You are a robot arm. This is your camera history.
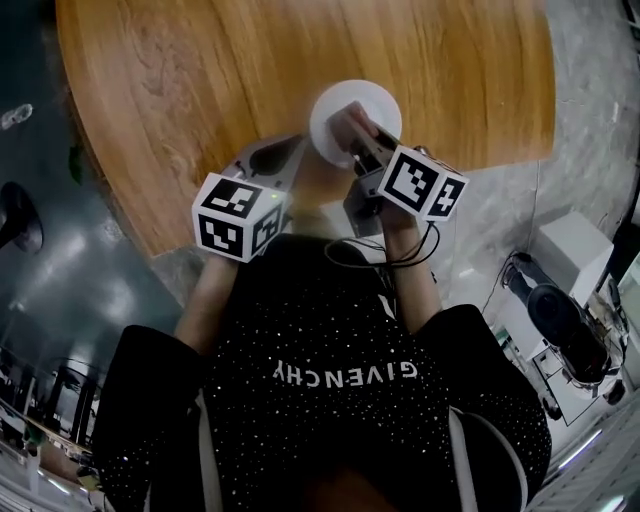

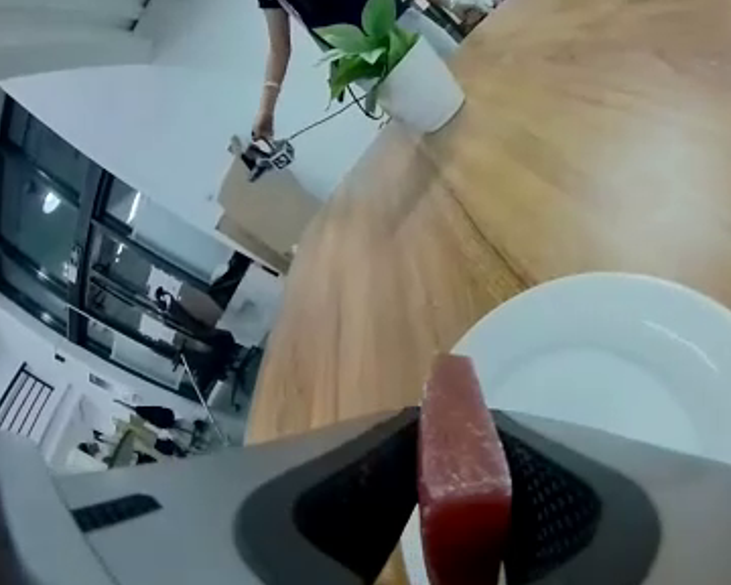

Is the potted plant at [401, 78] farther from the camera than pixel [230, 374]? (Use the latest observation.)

no

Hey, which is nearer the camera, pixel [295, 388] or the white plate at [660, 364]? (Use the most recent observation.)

white plate at [660, 364]

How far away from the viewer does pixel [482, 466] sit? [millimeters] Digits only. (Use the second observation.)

69

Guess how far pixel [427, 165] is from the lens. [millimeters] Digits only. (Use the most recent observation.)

344

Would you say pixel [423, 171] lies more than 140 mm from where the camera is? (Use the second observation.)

yes

